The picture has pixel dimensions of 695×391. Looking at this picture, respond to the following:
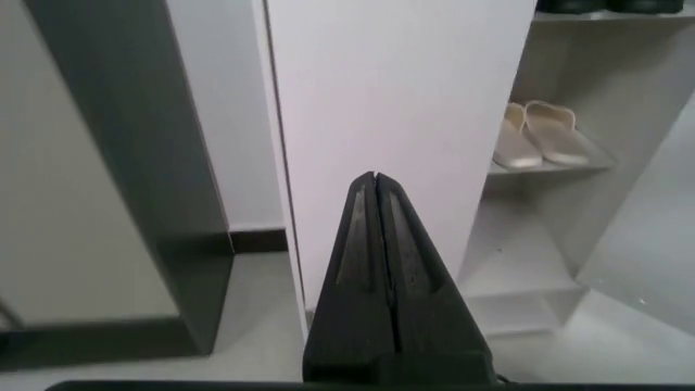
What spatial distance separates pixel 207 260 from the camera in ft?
2.18

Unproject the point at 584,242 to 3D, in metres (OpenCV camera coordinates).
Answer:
(0.395, 0.069, 0.579)

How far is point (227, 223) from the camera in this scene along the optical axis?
31.34 inches

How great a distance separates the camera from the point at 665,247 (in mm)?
488

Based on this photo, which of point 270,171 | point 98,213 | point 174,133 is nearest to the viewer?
point 98,213

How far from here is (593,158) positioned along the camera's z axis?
51.8 cm

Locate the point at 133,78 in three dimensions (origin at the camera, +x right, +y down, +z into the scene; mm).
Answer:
(-265, -152, 436)

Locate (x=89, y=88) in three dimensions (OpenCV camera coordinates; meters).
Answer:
(-0.261, -0.114, 0.356)

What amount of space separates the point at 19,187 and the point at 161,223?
0.15 m

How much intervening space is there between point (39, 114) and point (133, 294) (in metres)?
0.28

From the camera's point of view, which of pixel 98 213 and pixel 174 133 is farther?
pixel 174 133

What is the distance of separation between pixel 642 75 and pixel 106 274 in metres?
0.78

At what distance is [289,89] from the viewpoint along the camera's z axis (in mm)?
351

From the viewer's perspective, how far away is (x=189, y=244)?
23.19 inches

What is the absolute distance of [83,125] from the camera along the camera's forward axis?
0.36 meters

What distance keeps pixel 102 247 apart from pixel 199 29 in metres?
0.36

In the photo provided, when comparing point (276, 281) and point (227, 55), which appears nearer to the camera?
point (227, 55)

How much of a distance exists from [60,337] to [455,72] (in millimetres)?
785

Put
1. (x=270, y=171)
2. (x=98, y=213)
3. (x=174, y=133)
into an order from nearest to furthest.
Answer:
1. (x=98, y=213)
2. (x=174, y=133)
3. (x=270, y=171)

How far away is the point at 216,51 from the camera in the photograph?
579 mm

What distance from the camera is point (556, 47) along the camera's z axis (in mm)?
612

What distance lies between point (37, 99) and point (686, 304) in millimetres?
847

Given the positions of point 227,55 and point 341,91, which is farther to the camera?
point 227,55
